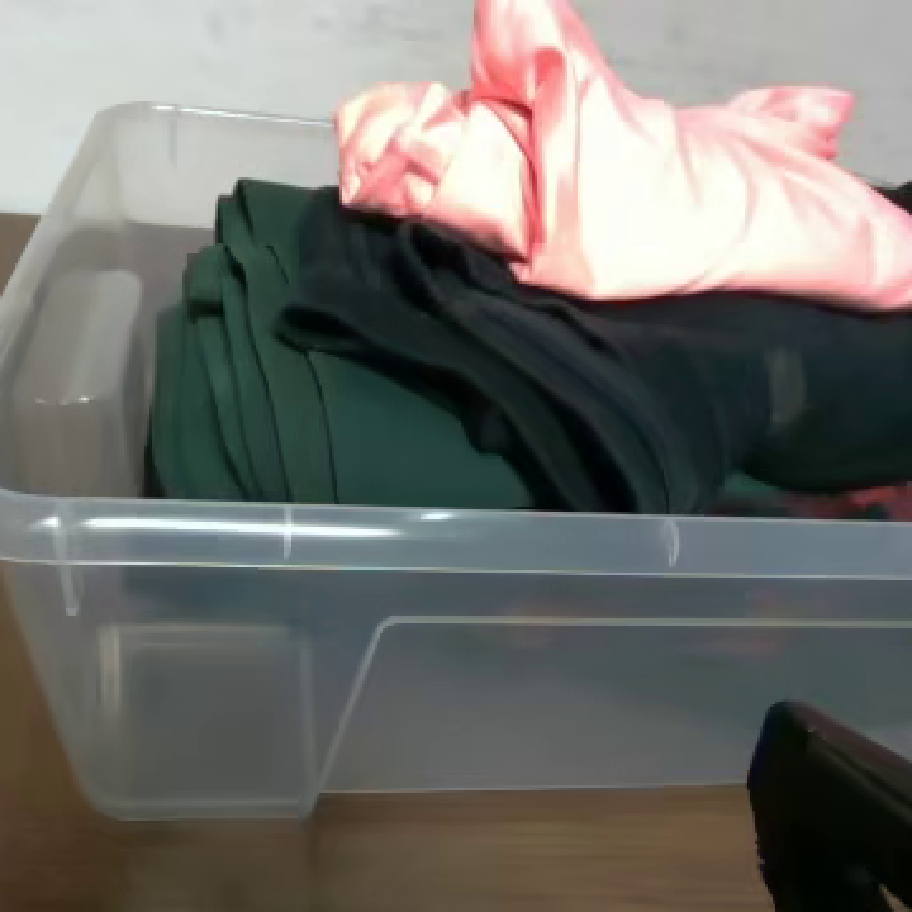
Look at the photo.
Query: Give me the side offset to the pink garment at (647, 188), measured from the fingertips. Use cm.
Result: Right 8.9 centimeters.
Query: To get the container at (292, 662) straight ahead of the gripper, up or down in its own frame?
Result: Down.
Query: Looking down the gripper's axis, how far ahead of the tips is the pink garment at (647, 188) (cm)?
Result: Approx. 17.8 centimeters.
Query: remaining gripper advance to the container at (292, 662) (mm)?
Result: Approx. 86 millimeters.
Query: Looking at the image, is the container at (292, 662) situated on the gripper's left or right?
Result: Left.
